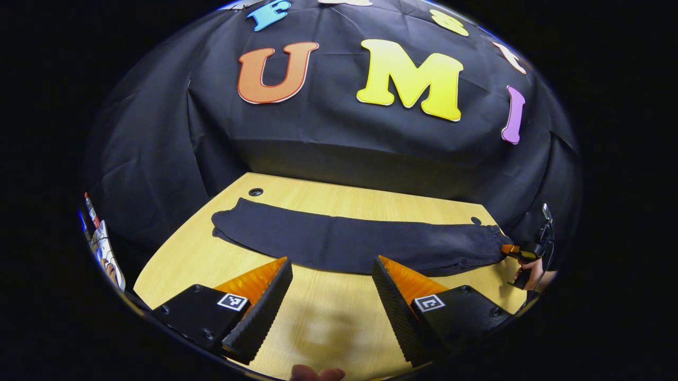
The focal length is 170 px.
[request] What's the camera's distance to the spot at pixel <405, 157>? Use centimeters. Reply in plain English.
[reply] Estimated at 50.9 cm.
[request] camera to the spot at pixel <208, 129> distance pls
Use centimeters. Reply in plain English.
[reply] It's 52.8 cm away.
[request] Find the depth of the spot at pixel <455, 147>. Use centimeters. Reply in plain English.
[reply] Close to 44.5 cm.
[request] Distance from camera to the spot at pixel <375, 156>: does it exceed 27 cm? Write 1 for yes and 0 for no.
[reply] 1
